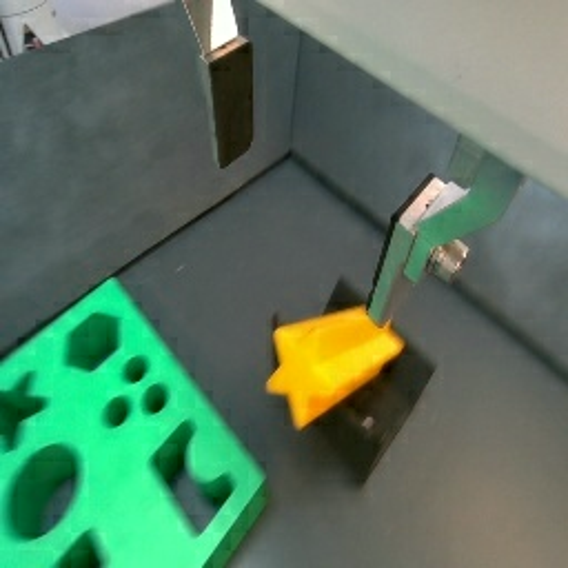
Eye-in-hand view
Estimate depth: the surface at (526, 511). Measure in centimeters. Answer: 30.0 centimeters
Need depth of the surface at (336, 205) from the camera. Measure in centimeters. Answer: 50.8 centimeters
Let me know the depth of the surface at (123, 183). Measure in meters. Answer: 0.434 meters
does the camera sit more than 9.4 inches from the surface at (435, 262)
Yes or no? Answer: No
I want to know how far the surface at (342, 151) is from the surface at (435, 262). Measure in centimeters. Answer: 43.8 centimeters
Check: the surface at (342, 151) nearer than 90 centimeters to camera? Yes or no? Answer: Yes
